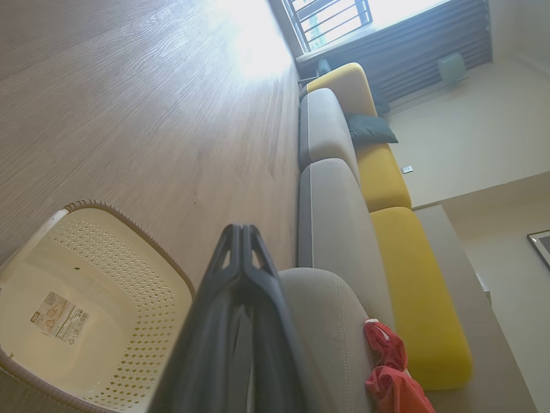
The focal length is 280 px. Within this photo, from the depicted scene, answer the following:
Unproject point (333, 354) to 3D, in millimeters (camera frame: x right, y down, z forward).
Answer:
(127, 325, 637)

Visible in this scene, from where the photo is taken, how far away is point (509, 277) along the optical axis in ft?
7.315

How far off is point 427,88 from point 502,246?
2294 mm

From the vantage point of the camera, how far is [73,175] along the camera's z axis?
20.34 inches

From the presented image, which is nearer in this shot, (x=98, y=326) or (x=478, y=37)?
(x=98, y=326)

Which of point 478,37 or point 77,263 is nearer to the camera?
point 77,263

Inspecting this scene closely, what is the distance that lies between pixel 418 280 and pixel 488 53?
11.021ft

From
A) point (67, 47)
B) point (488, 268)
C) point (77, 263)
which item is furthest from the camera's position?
point (488, 268)

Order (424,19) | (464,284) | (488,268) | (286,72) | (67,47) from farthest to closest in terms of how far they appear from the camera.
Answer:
(424,19) > (286,72) > (488,268) > (464,284) > (67,47)

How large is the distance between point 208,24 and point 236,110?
47.6cm

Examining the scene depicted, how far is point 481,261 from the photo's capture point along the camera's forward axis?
2.390 metres

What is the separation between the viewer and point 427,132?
3.158 meters

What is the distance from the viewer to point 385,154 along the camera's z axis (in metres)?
2.589

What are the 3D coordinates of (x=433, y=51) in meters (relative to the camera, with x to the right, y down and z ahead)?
(1.907, -1.878, 3.470)

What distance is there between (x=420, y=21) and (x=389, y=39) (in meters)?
0.360

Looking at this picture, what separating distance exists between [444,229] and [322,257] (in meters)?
1.479

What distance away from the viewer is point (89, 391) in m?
0.421

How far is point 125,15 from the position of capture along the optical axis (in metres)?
0.787

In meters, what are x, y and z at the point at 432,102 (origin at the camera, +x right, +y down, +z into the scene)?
(1.880, -1.248, 3.496)

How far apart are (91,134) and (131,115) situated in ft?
0.501

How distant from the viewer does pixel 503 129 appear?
2754 mm

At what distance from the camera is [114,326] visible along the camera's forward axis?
496mm

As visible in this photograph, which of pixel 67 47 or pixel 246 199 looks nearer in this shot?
pixel 67 47
